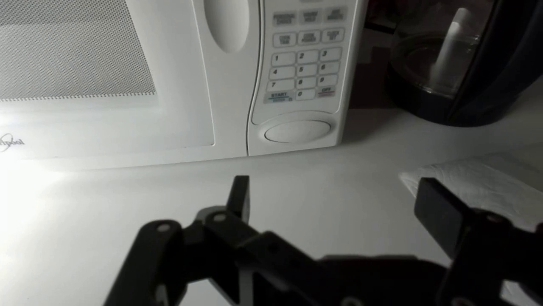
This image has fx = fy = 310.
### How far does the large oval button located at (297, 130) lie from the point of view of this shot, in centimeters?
30.0

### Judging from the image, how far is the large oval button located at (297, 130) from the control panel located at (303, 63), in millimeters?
70

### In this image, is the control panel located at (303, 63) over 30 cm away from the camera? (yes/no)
No.

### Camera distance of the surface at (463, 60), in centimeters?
33.4

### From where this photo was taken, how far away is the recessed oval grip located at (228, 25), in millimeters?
220

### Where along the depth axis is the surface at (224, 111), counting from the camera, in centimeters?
27.2

